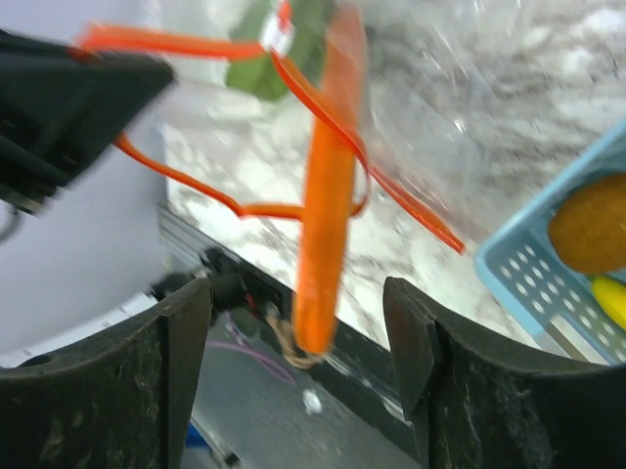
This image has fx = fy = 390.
A string stretched from the carrot at (328, 195) to pixel (319, 123) would measure 4 centimetres.
The z-distance from the camera to the carrot at (328, 195) is 21 centimetres.
Comparing pixel (319, 123) with pixel (417, 140), the nearer to the camera is pixel (319, 123).
